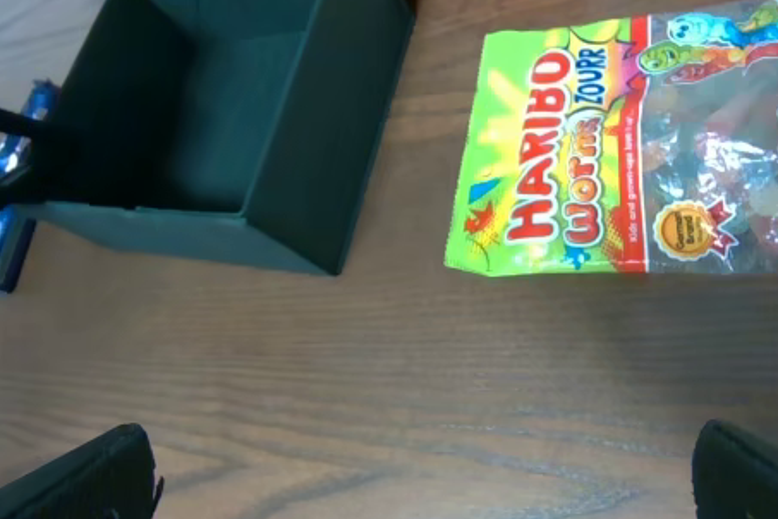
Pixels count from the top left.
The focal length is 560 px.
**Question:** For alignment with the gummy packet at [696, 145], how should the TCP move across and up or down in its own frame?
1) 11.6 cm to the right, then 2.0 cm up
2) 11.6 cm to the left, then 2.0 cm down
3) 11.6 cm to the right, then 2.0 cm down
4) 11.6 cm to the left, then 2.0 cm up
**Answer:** 1)

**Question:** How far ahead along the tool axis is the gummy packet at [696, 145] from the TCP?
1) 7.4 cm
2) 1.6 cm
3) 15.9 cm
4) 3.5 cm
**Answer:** 3)

